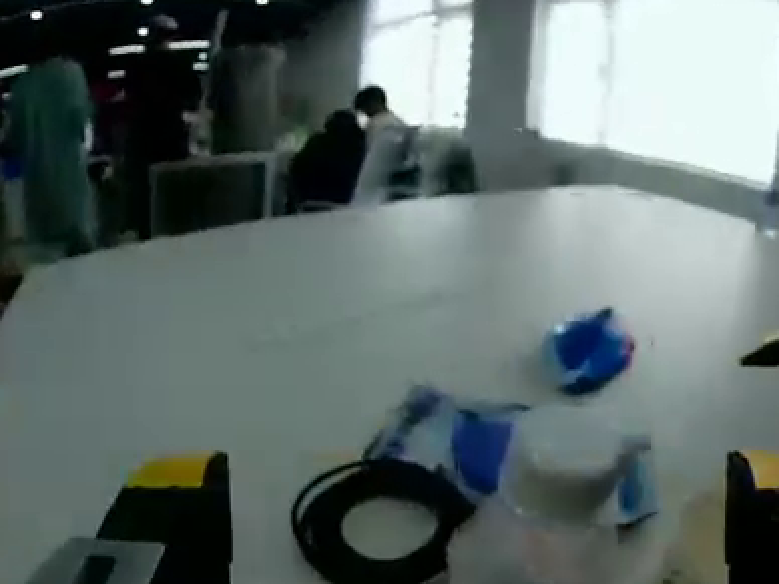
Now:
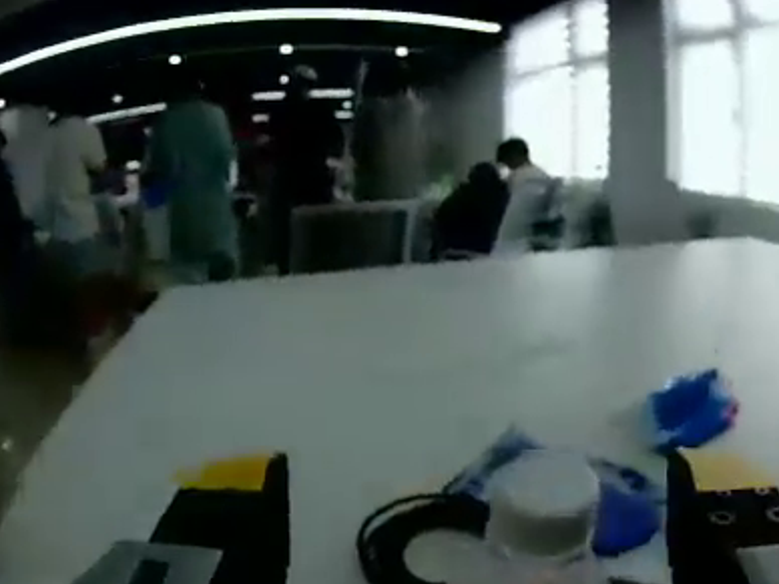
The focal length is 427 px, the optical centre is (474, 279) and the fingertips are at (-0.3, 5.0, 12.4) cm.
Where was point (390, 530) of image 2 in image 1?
[324, 506]
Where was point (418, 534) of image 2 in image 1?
[353, 507]
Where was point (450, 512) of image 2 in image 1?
[380, 479]
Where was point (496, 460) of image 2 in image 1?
[413, 416]
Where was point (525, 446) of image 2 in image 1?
[434, 399]
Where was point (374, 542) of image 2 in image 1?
[310, 522]
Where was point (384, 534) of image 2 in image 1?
[318, 511]
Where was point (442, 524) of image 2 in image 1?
[377, 492]
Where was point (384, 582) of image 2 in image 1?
[324, 562]
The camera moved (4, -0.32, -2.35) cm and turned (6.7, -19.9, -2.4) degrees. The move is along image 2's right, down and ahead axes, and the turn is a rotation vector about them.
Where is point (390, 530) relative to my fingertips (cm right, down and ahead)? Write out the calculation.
Match in image 1: (324, 506)
Lens distortion: too large to triangulate
Estimated depth ≈ 26.7 cm
Right of the camera ≈ -6.1 cm
Down from the camera ≈ 18.3 cm
Offset = (right, down, depth) − fingertips = (-6.1, 18.3, 26.7) − (-0.3, 5.0, 12.4) = (-5.8, 13.3, 14.3) cm
If I closed now, would that point be between the fingertips? no
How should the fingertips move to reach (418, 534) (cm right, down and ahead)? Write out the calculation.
Match in image 1: (353, 507)
Lens distortion: too large to triangulate
Estimated depth ≈ 27.5 cm
Right of the camera ≈ -4.1 cm
Down from the camera ≈ 19.1 cm
Offset = (right, down, depth) − fingertips = (-4.1, 19.1, 27.5) − (-0.3, 5.0, 12.4) = (-3.8, 14.1, 15.1) cm
If I closed now, would that point be between the fingertips? no
